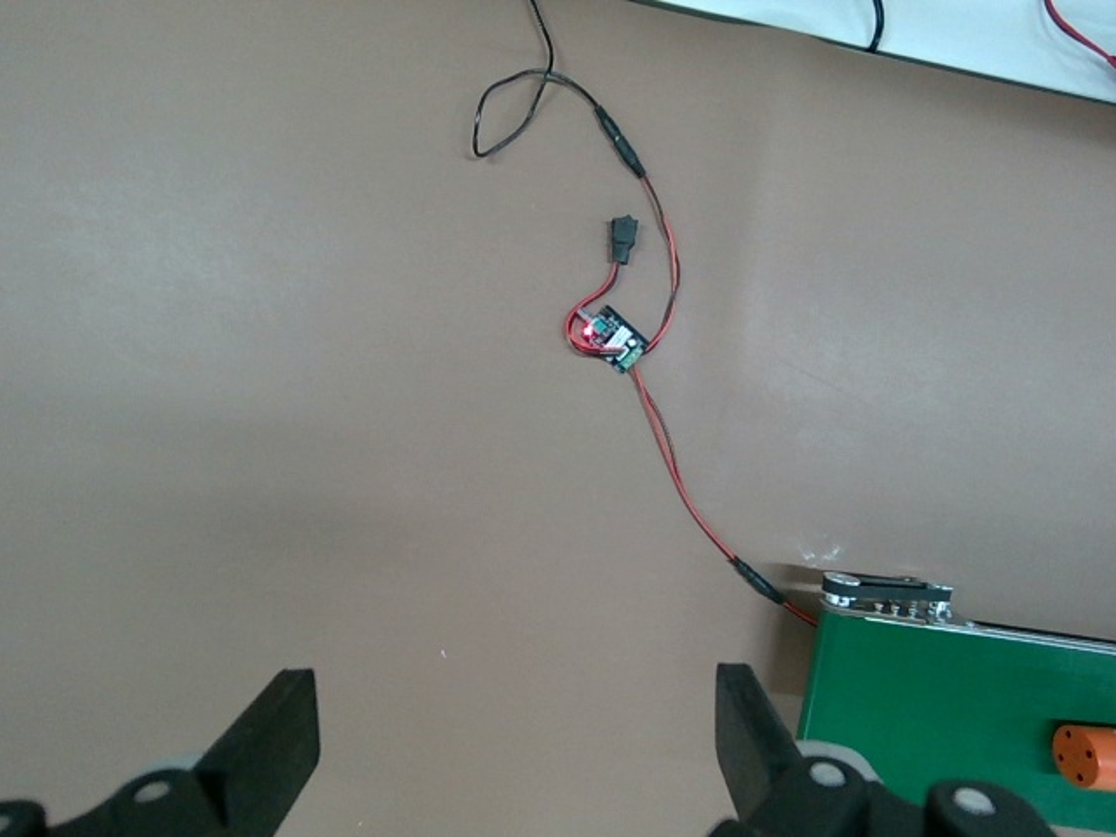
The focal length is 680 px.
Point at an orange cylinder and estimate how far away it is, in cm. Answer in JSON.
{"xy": [1083, 748], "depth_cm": 52.1}
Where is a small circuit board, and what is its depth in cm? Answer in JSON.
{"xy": [611, 332], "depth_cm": 56.5}
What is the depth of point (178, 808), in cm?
9.9
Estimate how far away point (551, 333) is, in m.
0.573
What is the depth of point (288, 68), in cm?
54.7
